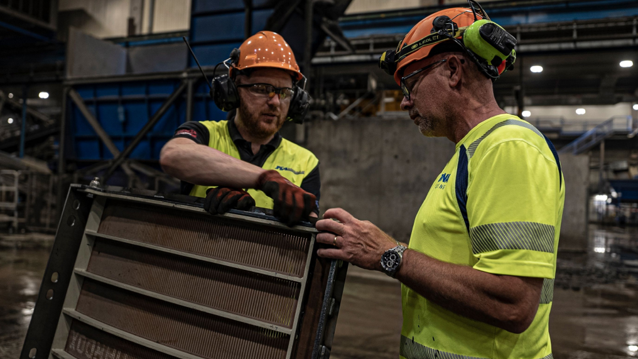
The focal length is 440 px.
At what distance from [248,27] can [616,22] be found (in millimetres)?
9875

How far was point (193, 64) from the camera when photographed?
34.5ft

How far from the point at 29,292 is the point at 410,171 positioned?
7220 millimetres

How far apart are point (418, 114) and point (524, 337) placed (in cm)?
79

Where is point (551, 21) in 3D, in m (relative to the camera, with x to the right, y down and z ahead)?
(6.77, -4.62, 13.19)

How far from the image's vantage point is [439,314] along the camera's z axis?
1.39 metres

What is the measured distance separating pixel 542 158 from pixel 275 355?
41.6 inches

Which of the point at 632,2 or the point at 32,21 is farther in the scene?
the point at 32,21

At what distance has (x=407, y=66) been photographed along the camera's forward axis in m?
1.59

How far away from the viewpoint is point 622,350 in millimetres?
4583

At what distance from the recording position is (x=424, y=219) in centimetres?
147

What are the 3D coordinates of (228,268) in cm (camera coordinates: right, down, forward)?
(-35, 35, 170)

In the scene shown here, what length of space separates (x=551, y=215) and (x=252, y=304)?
1.03 meters

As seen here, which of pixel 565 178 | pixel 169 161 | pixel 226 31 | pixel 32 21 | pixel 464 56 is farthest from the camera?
pixel 32 21

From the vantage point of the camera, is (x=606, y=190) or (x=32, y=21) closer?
(x=32, y=21)

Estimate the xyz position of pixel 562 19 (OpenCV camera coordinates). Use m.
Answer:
(7.12, -4.68, 13.23)

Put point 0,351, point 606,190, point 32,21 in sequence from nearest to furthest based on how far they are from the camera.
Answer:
point 0,351 < point 32,21 < point 606,190

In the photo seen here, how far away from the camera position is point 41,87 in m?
22.5

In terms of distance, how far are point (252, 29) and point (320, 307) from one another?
861cm

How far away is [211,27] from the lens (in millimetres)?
9775

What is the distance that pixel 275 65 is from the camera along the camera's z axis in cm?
239

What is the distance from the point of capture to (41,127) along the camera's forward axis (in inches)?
862
